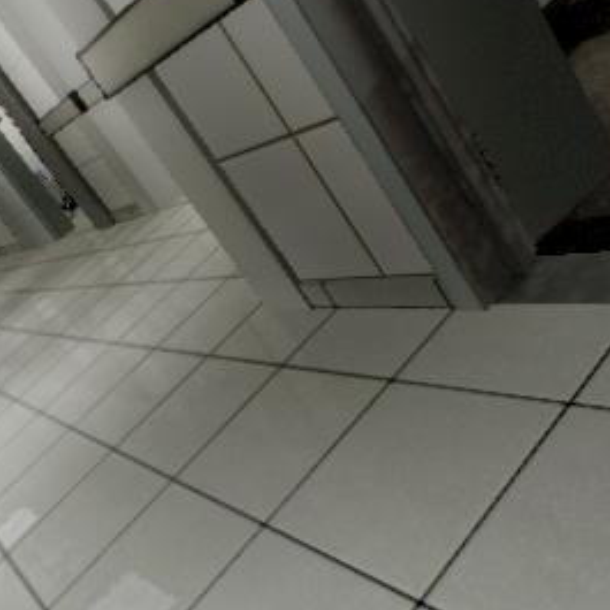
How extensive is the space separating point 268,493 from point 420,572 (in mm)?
534

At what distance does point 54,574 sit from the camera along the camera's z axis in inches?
81.3

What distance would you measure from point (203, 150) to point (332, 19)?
76 cm

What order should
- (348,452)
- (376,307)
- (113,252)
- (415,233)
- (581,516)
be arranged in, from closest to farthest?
(581,516) < (348,452) < (415,233) < (376,307) < (113,252)

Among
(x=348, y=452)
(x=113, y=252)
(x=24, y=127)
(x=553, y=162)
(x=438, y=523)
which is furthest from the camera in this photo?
(x=24, y=127)

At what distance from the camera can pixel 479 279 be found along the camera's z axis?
1.99 metres

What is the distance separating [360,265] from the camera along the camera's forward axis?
7.45 feet

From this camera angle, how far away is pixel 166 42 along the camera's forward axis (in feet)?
6.61

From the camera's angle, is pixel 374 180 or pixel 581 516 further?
pixel 374 180

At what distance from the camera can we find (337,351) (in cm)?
225

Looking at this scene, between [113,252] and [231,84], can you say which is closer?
[231,84]

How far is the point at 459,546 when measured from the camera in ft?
4.59

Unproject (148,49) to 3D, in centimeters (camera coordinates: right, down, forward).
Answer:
(-46, -75, 209)

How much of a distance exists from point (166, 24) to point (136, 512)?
1381 mm

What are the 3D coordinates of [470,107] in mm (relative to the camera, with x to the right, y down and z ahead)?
(400, -505, 1980)

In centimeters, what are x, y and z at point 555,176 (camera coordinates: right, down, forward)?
(65, -35, 213)

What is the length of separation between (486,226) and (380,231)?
0.27 m

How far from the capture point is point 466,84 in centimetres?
196

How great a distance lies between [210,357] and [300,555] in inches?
49.4

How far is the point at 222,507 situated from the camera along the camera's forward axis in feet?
6.21

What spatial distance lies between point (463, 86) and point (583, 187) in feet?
1.55

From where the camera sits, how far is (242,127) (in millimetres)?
2161

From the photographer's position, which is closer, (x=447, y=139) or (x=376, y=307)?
(x=447, y=139)
